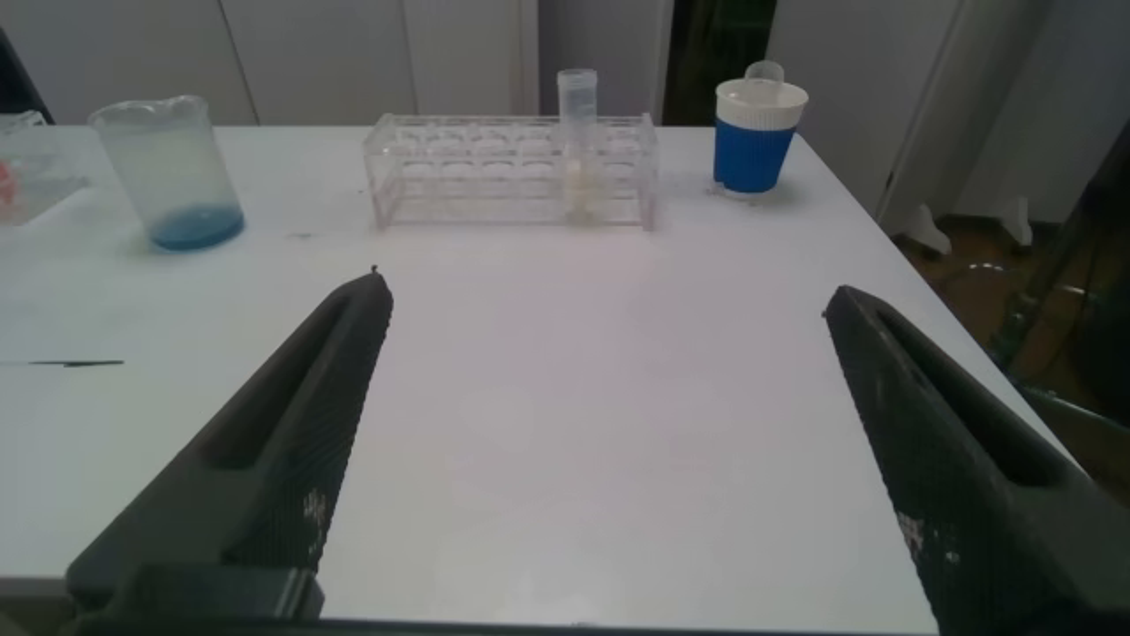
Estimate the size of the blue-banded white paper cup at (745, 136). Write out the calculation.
Real size ≈ 11.3 cm
Edges: (726, 189), (773, 65)
Size in the image = sqrt((773 - 726)^2 + (189 - 65)^2) = 133 px
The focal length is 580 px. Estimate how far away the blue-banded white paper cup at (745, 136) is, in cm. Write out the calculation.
Distance from the camera = focal length * real size / size in the image = 580 * 11.3 / 133 = 49.3 cm
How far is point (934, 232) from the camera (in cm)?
168.9
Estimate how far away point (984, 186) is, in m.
1.759
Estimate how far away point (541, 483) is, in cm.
29.5
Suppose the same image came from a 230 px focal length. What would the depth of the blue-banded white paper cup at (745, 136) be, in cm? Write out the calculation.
Distance from the camera = focal length * real size / size in the image = 230 * 11.3 / 133 = 19.5 cm
